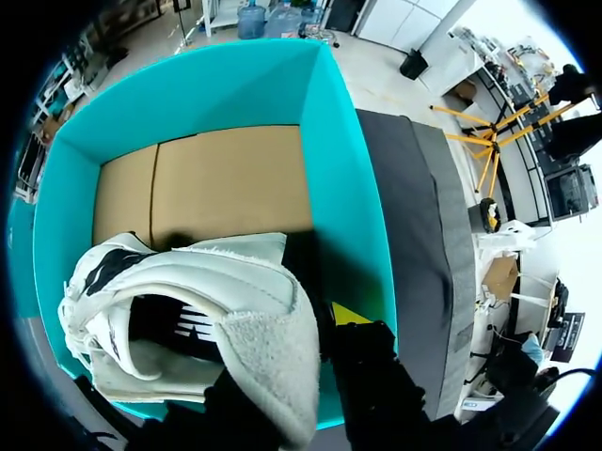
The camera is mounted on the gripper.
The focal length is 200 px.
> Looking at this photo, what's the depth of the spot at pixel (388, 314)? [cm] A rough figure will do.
10cm
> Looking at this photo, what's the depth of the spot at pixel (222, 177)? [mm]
213mm
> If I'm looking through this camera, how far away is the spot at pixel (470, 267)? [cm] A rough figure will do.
29cm
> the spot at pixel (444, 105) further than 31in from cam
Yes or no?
yes
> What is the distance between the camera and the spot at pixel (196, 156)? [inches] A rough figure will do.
8in
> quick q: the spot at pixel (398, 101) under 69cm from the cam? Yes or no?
no
